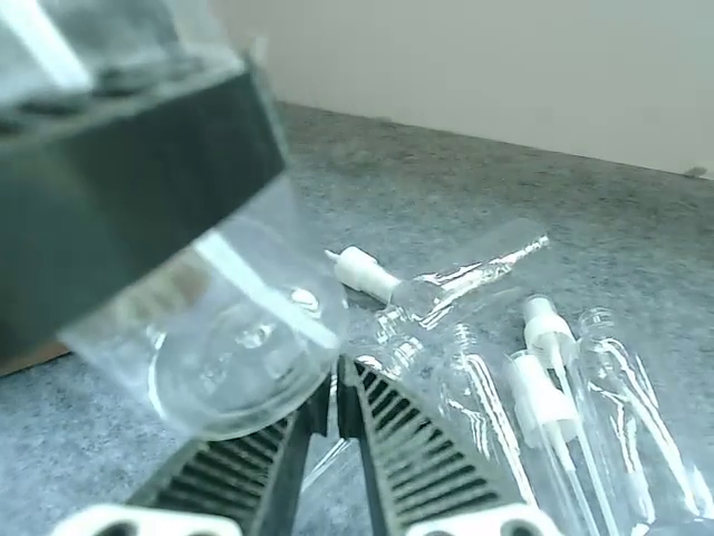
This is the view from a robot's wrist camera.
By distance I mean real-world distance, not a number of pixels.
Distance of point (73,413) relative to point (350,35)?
37 cm

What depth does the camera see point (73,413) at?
24 cm

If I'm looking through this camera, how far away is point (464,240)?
34 cm

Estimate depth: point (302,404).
11 cm

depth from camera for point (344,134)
47 cm

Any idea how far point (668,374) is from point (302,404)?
21 cm

